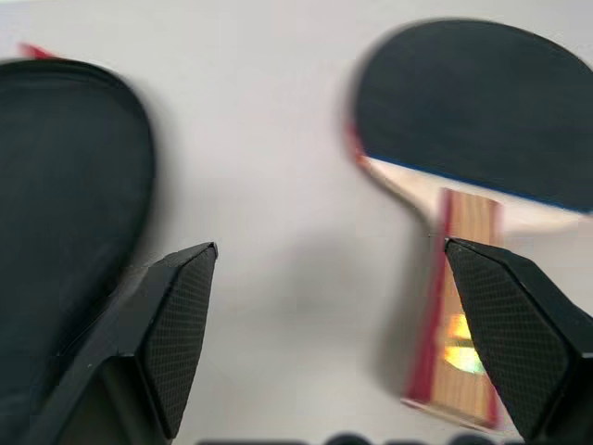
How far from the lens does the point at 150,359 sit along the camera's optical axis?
0.062 metres

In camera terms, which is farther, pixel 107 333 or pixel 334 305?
pixel 334 305

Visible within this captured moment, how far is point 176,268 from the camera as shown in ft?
0.261

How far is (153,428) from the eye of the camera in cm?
6.7

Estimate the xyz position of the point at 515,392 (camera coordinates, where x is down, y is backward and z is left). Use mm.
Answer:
(35, -74, -46)

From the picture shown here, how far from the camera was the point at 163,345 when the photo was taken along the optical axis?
0.067 meters

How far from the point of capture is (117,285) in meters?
0.177

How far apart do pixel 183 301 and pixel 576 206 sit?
21.2 cm

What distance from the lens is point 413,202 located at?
0.201 metres

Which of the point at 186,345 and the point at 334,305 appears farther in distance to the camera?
the point at 334,305

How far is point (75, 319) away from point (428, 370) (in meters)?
0.161

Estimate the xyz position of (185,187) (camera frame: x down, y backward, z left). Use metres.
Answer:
(-0.020, -0.212, 0.062)

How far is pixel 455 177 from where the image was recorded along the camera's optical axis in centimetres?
20.1

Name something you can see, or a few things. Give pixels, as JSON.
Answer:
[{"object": "table tennis paddle", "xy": [462, 120]}]

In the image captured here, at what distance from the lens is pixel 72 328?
0.168 meters

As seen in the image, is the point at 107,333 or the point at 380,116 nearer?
the point at 107,333

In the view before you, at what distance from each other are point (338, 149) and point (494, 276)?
0.519 ft
